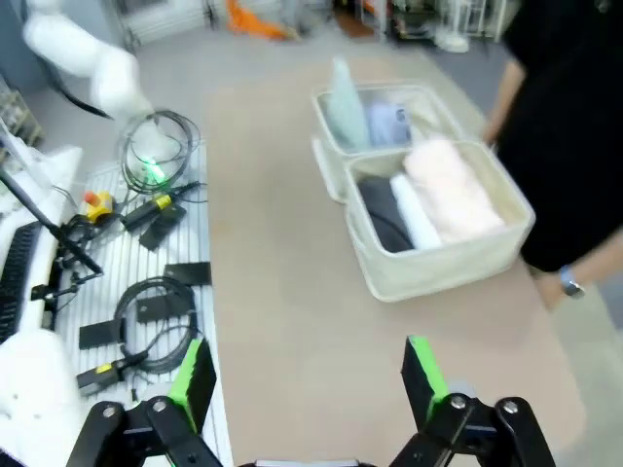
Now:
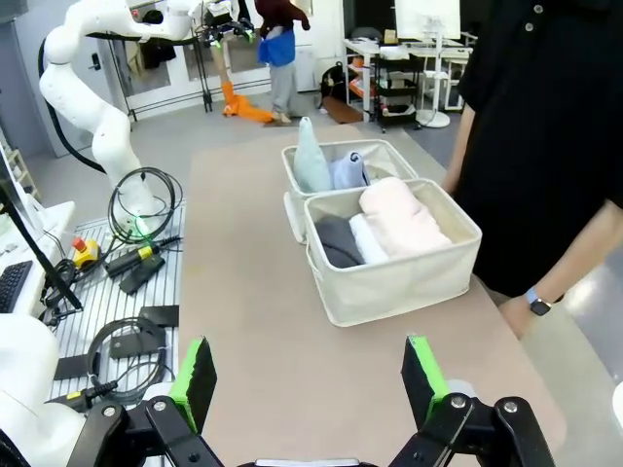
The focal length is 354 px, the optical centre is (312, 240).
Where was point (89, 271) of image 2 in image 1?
[104, 226]
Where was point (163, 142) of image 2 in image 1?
[168, 65]
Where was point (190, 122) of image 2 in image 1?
[194, 41]
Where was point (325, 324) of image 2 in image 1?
[366, 297]
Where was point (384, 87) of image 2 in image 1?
[402, 9]
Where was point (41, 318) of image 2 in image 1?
[58, 282]
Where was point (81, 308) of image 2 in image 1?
[100, 272]
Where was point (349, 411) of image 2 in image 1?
[392, 390]
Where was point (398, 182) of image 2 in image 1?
[446, 145]
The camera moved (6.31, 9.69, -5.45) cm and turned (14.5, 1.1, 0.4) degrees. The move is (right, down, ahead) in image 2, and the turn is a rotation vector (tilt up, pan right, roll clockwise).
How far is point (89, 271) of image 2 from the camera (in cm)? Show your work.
Same point in image 1: (104, 226)
Lens distortion: too large to triangulate
Estimated depth: about 93.7 cm
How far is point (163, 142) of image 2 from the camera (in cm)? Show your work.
Same point in image 1: (168, 65)
Lens distortion: too large to triangulate
Estimated depth: about 346.8 cm
